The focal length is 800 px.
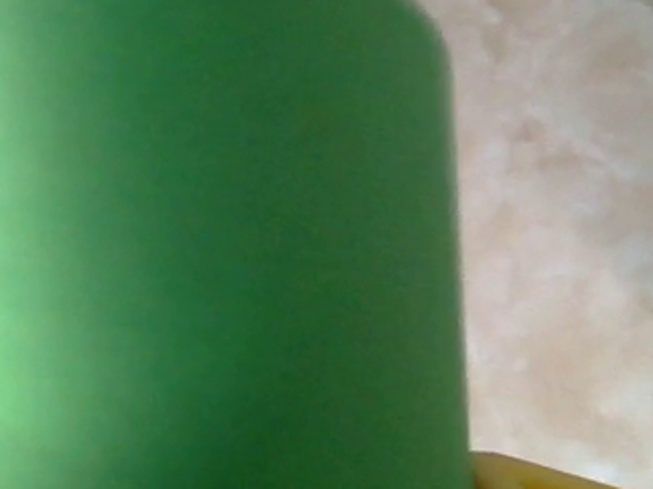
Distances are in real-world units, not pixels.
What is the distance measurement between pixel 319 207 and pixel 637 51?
34.2 cm

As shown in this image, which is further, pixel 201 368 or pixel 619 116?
pixel 619 116

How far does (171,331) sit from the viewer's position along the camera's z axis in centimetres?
6.3

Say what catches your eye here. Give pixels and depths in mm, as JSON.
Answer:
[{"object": "paper", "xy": [193, 224], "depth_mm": 62}]

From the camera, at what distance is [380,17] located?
6.7 cm

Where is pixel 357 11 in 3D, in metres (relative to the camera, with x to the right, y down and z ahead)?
(0.003, -0.019, 0.065)

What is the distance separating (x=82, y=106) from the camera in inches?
2.33

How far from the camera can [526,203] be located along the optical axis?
0.383m

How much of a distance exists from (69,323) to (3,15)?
0.082ft

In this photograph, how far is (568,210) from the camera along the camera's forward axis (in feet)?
1.204

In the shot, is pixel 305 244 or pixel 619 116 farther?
pixel 619 116

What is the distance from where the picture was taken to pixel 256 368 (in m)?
0.065

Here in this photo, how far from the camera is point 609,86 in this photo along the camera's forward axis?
37.3cm

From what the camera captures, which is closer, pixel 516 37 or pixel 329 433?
pixel 329 433

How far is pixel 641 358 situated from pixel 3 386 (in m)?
0.296

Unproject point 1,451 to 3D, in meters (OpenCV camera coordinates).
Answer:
(-0.029, 0.018, 0.068)

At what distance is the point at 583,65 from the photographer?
387 mm
